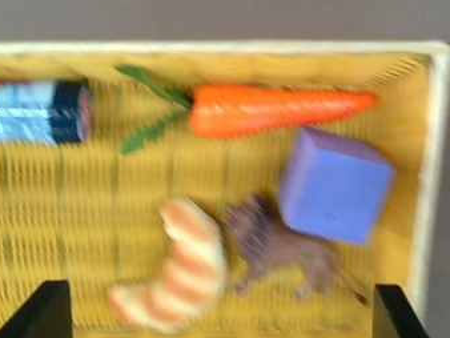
Input: Tell me how the hand must move, in its own frame, to be at the yellow basket at (x=425, y=60). Report lengths in centimeters.
Output: right: 12.6 cm / up: 7.0 cm / forward: 20.0 cm
